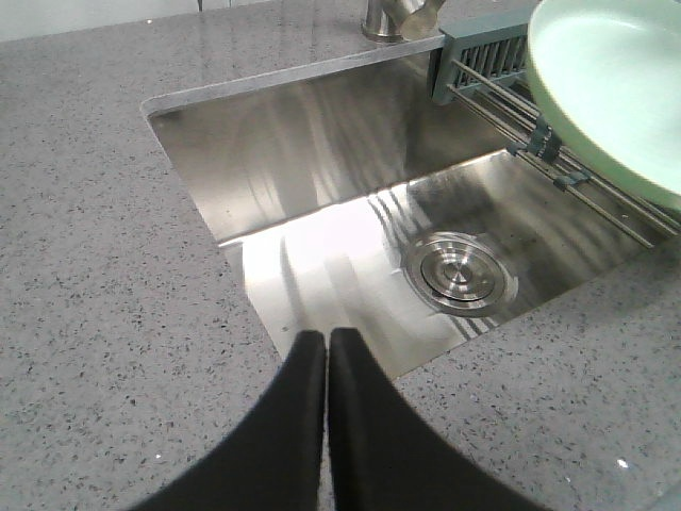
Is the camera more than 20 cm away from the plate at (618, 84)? yes
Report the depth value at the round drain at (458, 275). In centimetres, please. That's 63.2 cm.
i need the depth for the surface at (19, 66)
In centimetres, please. Its depth is about 53.0 cm.
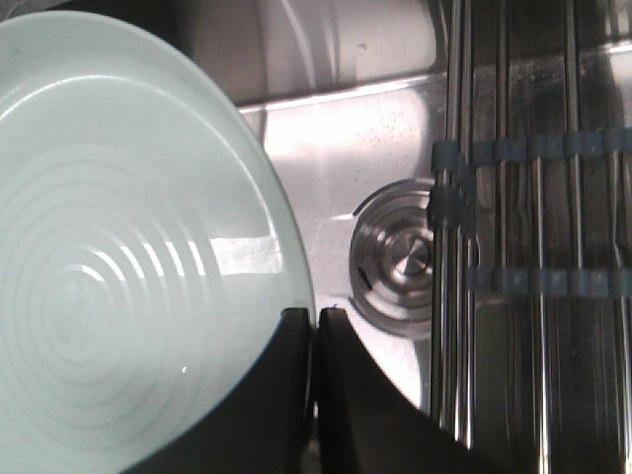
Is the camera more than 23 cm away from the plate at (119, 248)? no
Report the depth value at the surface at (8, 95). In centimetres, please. That's 17.8 cm.
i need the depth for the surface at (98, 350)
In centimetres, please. Its depth is about 17.0 cm.
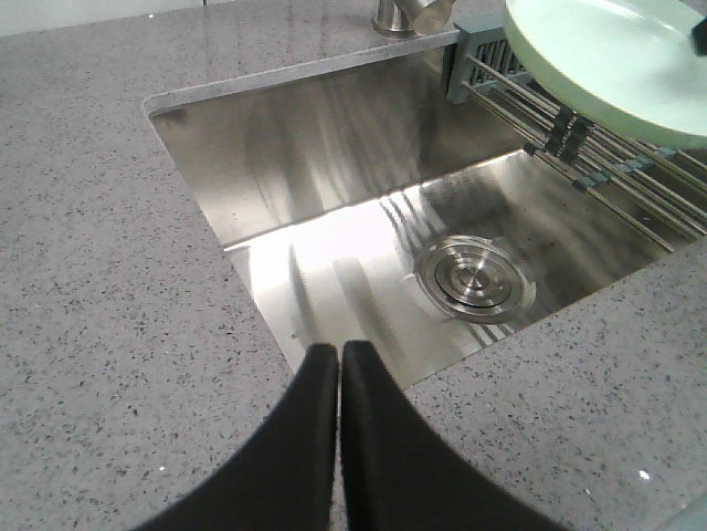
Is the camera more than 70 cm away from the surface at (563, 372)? no
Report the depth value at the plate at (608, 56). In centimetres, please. That's 41.4 cm.
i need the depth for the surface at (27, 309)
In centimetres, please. Its depth is about 31.4 cm.
